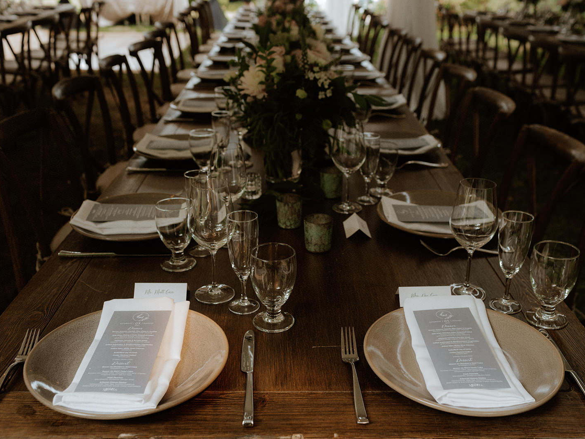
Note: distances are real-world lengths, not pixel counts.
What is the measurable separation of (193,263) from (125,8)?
10.8 metres

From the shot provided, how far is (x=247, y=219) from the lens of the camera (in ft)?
3.68

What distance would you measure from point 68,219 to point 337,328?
5.56ft

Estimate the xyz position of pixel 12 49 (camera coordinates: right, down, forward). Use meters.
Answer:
(-2.35, -1.43, 4.61)

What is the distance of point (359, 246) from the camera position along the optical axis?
51.8 inches

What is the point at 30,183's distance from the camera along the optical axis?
3.78 metres

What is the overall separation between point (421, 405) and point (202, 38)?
234 inches

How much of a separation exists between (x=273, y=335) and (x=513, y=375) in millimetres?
406

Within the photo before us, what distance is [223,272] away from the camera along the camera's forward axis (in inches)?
47.6

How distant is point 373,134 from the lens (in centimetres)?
163

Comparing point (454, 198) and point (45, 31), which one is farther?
point (45, 31)

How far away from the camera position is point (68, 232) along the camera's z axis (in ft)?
6.28

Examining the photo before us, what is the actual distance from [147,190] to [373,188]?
0.69 meters

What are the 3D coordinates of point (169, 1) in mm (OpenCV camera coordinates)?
(-2427, -4282, 10762)

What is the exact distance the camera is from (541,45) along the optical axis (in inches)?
157

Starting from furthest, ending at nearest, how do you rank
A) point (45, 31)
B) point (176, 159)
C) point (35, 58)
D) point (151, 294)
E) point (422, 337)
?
point (45, 31), point (35, 58), point (176, 159), point (151, 294), point (422, 337)

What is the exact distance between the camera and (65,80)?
2238 mm

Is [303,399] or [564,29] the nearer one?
[303,399]

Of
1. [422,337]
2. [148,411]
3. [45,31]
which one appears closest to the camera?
[148,411]

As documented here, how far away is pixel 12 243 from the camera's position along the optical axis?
1.50 metres

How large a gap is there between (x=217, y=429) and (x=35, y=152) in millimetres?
4123

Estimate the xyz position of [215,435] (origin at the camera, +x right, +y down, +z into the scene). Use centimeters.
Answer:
(-11, 30, 77)

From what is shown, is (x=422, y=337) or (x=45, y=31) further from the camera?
(x=45, y=31)
